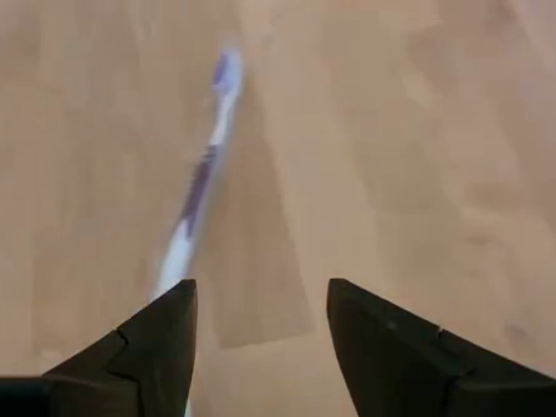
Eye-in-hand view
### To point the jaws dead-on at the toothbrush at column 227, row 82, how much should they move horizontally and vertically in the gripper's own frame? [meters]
0.008 left; 0.051 up

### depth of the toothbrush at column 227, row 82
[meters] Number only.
0.257

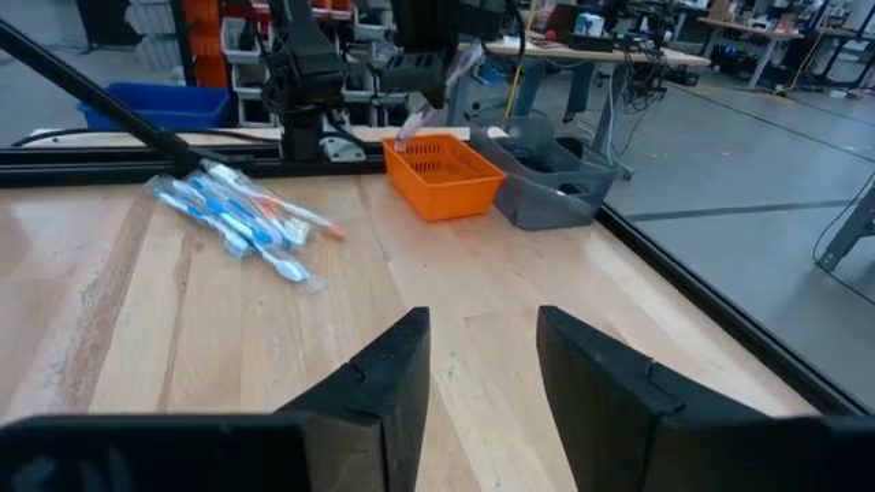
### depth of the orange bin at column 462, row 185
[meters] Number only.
0.518

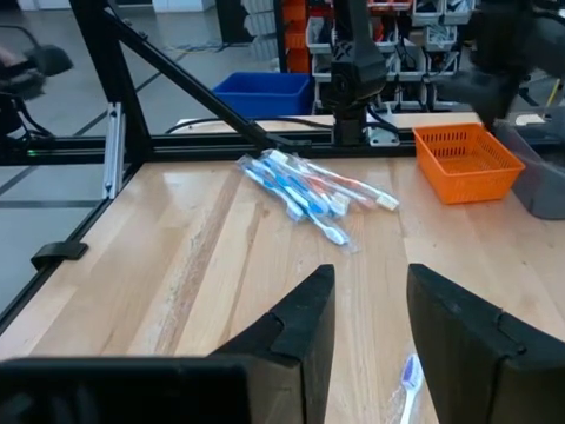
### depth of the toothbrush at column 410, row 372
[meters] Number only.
0.328

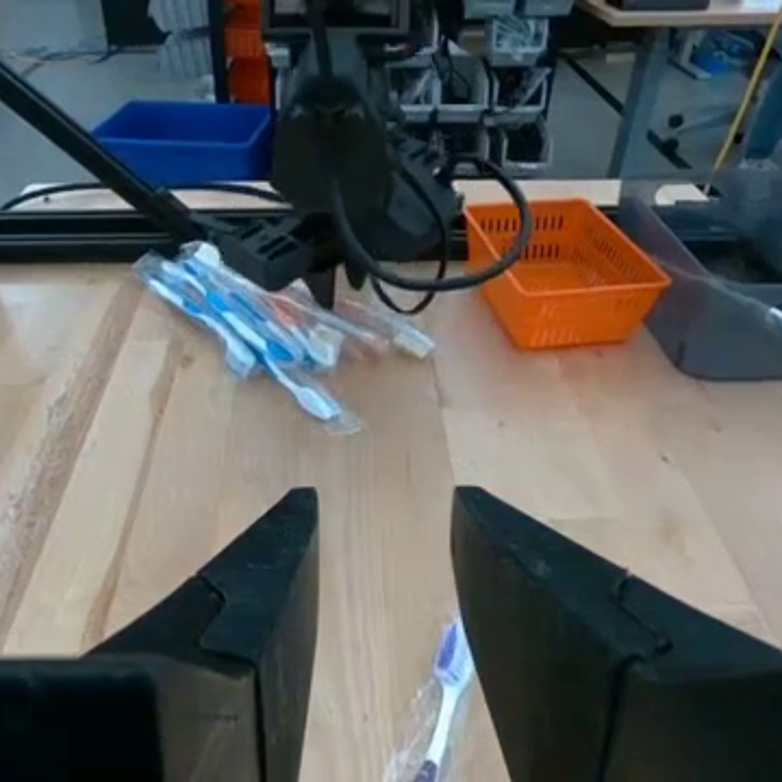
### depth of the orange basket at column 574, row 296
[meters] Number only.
0.489

